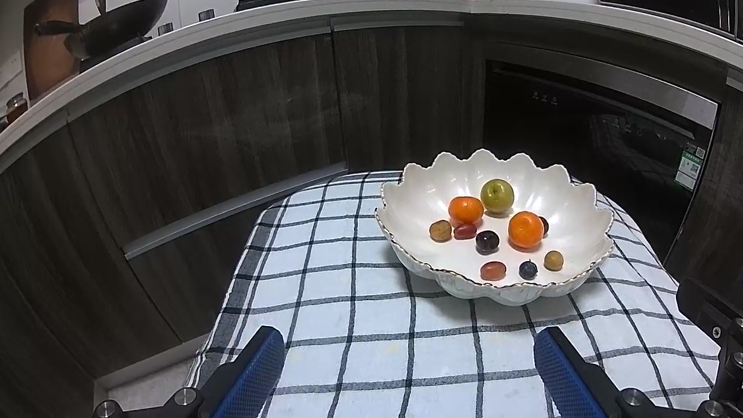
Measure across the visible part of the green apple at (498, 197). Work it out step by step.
True size ≈ 4.8 cm
Endpoints: (489, 180), (505, 211)
Size in pixels = √((505 - 489)² + (211 - 180)²) = 35 px
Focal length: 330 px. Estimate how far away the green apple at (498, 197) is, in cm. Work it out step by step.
Distance = focal length × true size / size in pixels = 330 × 4.8 / 35 = 45.3 cm
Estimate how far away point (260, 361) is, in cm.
8.9
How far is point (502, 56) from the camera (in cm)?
70.2
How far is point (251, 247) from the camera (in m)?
0.41
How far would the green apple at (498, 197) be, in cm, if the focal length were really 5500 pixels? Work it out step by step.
Distance = focal length × true size / size in pixels = 5500 × 4.8 / 35 = 754.3 cm
